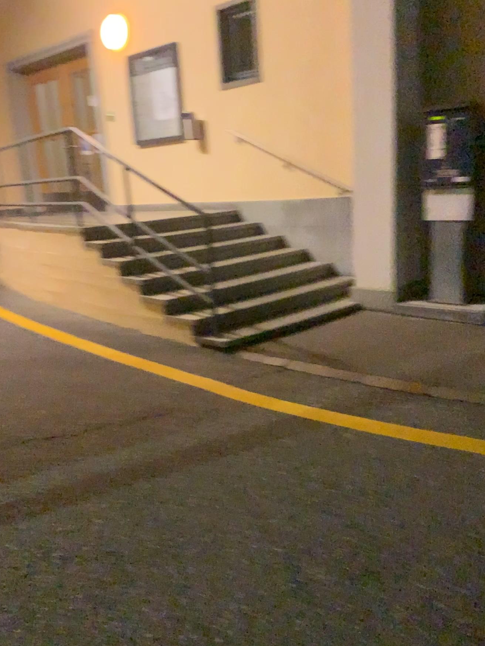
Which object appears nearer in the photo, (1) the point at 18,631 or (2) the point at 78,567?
(1) the point at 18,631

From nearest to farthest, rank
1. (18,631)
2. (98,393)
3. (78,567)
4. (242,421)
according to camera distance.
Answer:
1. (18,631)
2. (78,567)
3. (242,421)
4. (98,393)

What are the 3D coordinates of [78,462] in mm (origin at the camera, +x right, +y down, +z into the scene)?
(-836, 715, 3023)

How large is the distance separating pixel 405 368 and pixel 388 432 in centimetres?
92

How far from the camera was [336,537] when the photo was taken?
7.79ft

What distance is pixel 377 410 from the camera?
348cm

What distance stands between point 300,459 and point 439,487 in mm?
668

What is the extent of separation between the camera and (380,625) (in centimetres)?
193

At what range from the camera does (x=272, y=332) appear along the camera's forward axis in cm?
485

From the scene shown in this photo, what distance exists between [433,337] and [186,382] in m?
1.92

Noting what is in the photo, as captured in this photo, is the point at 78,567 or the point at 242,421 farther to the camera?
the point at 242,421

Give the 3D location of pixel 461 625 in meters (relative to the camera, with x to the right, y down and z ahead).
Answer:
(0.70, 0.97, 1.92)

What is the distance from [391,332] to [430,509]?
7.69 ft

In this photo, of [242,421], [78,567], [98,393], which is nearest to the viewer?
[78,567]

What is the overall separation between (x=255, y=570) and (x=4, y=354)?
3255 millimetres

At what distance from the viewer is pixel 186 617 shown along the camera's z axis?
78.9 inches

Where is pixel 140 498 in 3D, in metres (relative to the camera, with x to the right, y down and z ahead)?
(-0.47, 0.80, 2.70)

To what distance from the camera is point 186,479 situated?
284cm

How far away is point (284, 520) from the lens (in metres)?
2.49

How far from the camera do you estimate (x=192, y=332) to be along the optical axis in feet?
15.8

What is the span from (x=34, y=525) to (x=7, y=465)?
58cm

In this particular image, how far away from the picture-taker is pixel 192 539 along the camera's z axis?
240 cm
